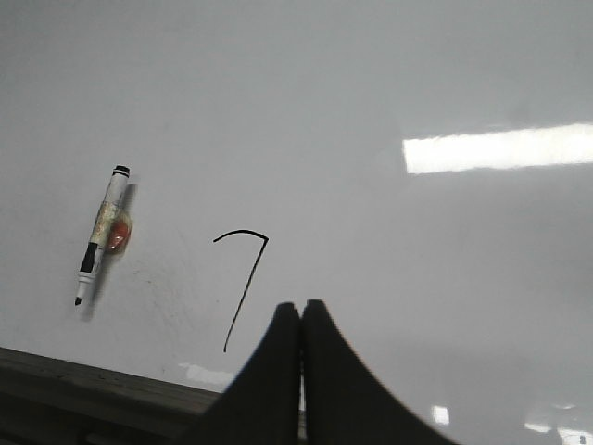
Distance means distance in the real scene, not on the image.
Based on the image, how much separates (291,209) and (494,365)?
19.2 centimetres

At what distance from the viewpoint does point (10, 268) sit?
0.496 meters

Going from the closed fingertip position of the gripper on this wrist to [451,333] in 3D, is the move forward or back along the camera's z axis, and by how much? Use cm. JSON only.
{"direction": "forward", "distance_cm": 19.0}

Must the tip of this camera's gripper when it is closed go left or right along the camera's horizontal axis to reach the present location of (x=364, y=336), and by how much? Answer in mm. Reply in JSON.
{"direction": "right", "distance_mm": 46}

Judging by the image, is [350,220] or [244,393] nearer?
[244,393]

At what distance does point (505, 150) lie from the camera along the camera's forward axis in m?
0.337

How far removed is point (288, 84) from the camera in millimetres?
440

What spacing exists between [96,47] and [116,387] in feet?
1.367

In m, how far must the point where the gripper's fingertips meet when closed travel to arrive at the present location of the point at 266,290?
0.258

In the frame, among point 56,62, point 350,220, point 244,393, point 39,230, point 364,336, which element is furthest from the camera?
point 56,62

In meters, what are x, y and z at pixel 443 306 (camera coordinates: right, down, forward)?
(0.099, 0.065, 0.315)

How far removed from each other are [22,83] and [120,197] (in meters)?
0.297

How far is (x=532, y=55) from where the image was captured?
13.93 inches

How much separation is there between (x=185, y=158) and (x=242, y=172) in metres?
0.073

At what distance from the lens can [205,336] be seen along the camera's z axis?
1.242 feet

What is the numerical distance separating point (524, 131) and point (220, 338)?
285 mm

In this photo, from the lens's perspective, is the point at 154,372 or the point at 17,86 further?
the point at 17,86

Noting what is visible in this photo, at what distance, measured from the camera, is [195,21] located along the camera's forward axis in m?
0.523

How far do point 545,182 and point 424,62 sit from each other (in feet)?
0.469

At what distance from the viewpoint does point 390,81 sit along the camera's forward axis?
1.300ft

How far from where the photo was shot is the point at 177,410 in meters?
0.359

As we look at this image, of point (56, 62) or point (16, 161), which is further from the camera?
point (56, 62)

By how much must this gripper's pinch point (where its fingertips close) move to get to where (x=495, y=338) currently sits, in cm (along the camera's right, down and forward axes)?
(12.5, 5.0, 17.8)

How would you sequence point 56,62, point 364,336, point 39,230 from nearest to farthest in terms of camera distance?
point 364,336 < point 39,230 < point 56,62

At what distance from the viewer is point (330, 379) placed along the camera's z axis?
78 millimetres

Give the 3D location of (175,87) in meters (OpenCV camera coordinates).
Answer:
(-0.137, -0.138, 0.501)

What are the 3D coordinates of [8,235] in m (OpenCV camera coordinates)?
(-0.328, 0.025, 0.516)
